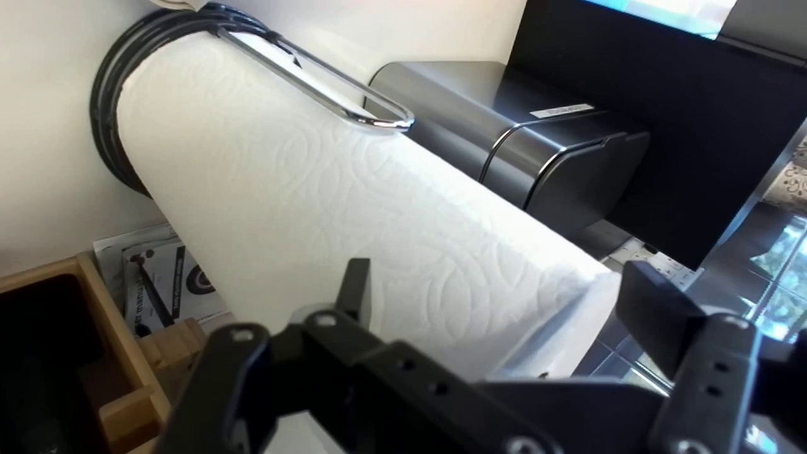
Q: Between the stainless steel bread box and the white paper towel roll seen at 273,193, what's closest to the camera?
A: white paper towel roll
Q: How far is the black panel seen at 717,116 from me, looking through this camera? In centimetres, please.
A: 47.5
